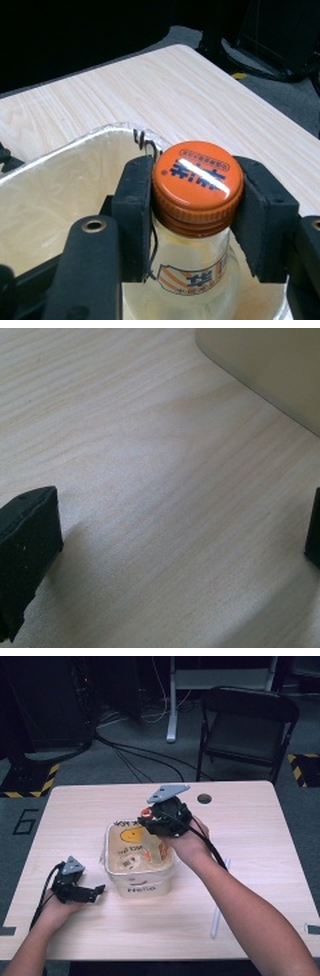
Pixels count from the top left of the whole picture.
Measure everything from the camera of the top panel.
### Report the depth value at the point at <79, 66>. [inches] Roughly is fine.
52 inches, roughly.

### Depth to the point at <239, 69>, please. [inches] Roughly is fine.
Looks like 64 inches.

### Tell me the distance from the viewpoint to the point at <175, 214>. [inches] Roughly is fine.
It's roughly 3 inches from the lens.

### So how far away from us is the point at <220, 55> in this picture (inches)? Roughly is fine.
That's 63 inches.

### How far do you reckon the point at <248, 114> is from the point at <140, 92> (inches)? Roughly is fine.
It comes to 7 inches.

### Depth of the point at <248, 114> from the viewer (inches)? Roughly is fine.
The point at <248, 114> sits about 18 inches away.

